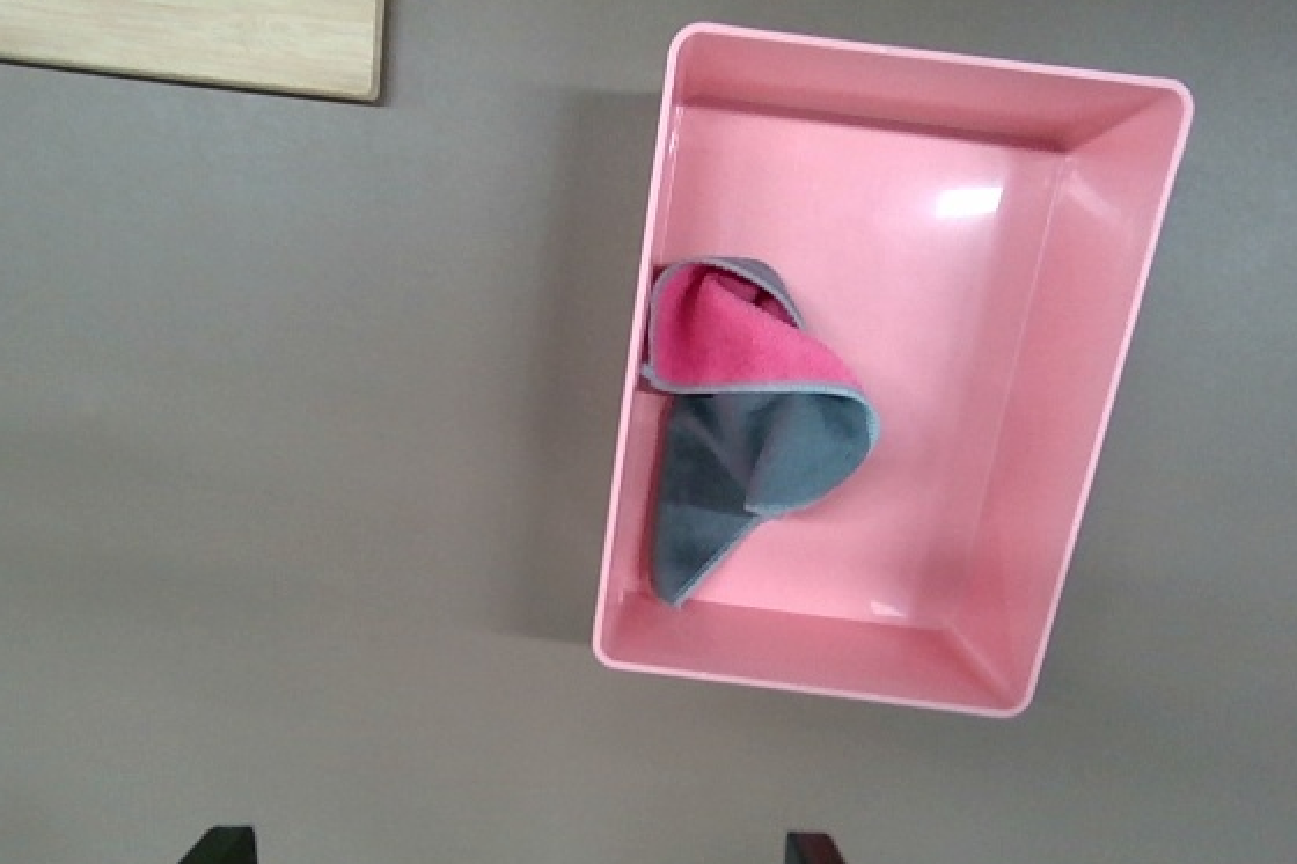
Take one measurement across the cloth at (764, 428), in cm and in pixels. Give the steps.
Physical size ≈ 12.7 cm
Edges: (662, 431), (877, 426)
Size in pixels = √((877 - 662)² + (431 - 426)²) = 215 px
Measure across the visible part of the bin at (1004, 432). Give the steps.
Physical size ≈ 32.7 cm
Edges: (849, 695), (934, 54)
Size in pixels = √((934 - 849)² + (695 - 54)²) = 647 px
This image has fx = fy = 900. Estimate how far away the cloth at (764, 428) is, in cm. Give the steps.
Distance from the camera = focal length × physical size / size in pixels = 900 × 12.7 / 215 = 53.2 cm
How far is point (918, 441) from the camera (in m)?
0.549
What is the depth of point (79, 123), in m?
0.522
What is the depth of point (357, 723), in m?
0.616
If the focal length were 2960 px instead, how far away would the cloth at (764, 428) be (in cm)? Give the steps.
Distance from the camera = focal length × physical size / size in pixels = 2960 × 12.7 / 215 = 174.8 cm
